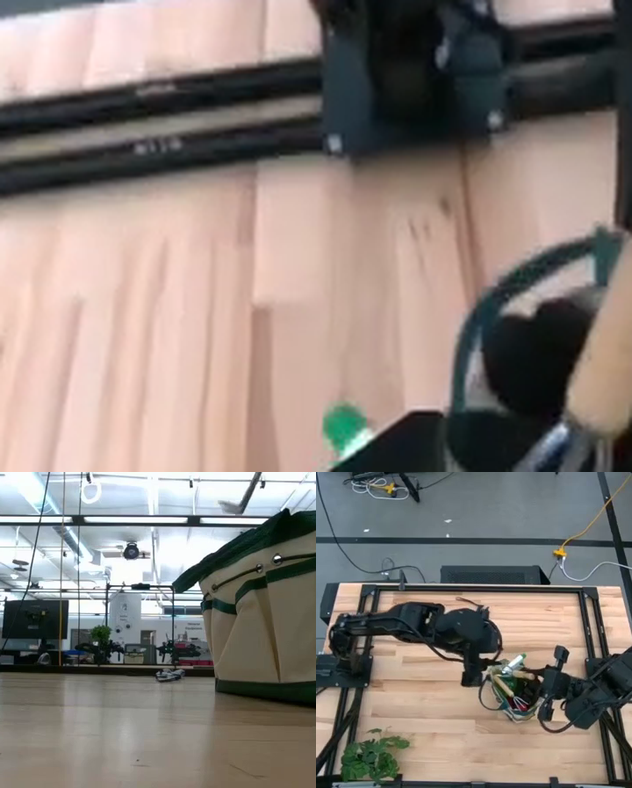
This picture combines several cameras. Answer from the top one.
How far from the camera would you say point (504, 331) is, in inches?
13.3 in

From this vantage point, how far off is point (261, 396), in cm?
53.5 cm

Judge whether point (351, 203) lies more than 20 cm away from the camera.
yep

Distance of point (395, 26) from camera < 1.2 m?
yep

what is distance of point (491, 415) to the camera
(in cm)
33.8 cm

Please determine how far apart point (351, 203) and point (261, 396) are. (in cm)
14.5 cm

